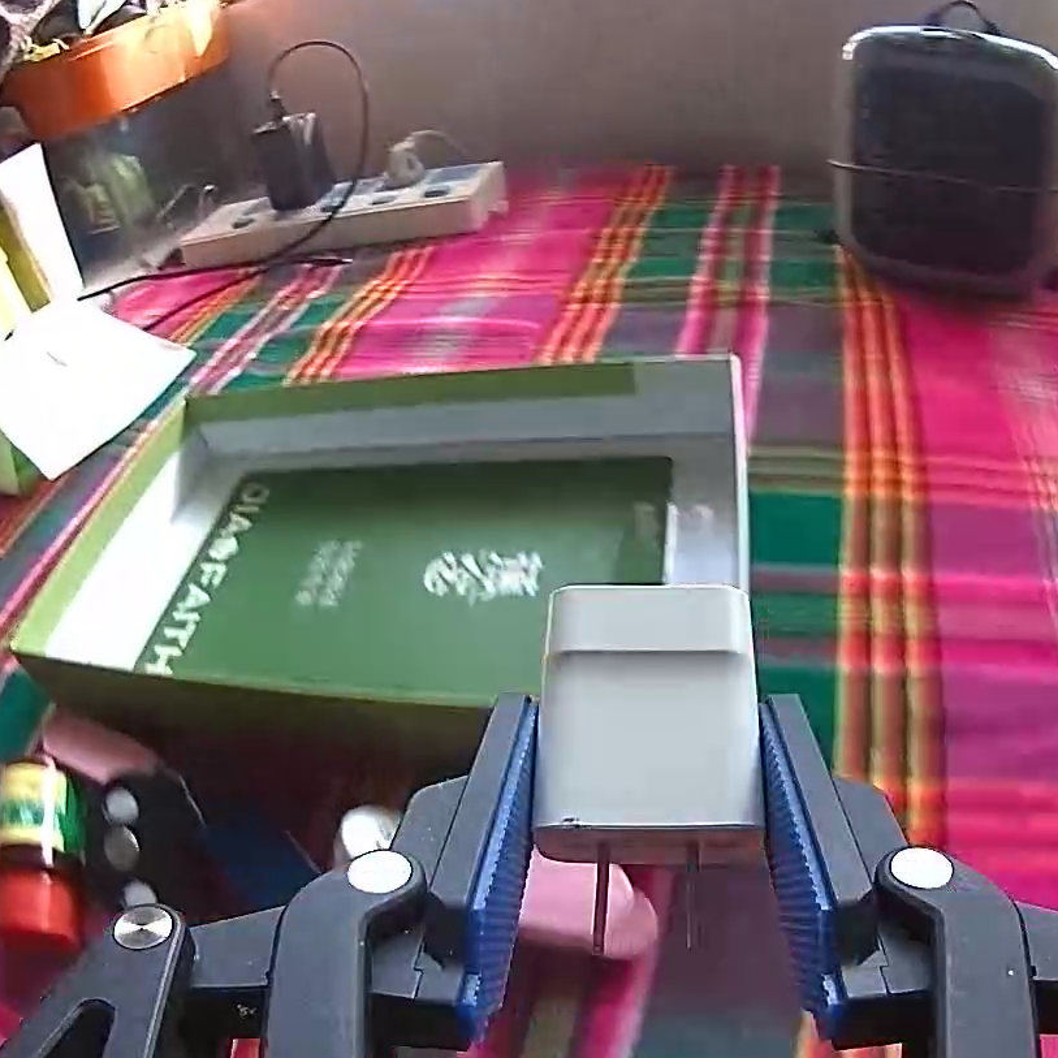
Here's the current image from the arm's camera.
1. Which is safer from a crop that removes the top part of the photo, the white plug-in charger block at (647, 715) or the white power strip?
The white plug-in charger block.
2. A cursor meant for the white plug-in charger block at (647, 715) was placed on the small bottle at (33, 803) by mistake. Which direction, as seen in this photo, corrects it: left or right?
Right.
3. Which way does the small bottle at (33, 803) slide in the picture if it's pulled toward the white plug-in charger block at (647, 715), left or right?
Right.
